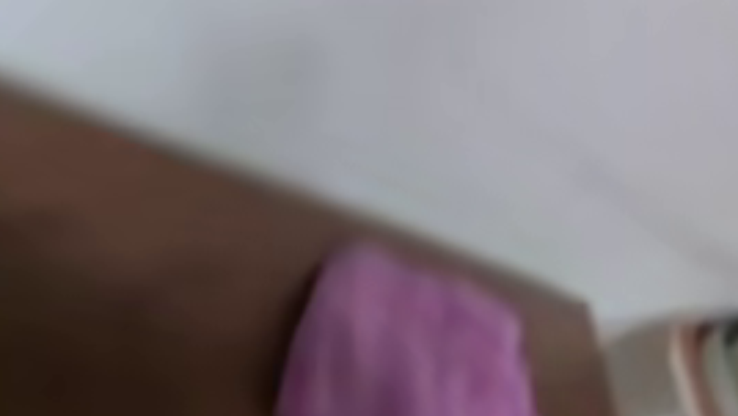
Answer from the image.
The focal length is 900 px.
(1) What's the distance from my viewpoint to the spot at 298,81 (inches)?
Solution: 21.3 in.
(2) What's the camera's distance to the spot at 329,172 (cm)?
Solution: 63.7 cm.
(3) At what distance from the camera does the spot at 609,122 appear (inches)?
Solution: 27.9 in.
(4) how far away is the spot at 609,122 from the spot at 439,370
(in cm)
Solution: 24.4 cm.
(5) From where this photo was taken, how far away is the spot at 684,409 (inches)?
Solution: 48.6 in.
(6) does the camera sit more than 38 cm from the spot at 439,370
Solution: Yes.
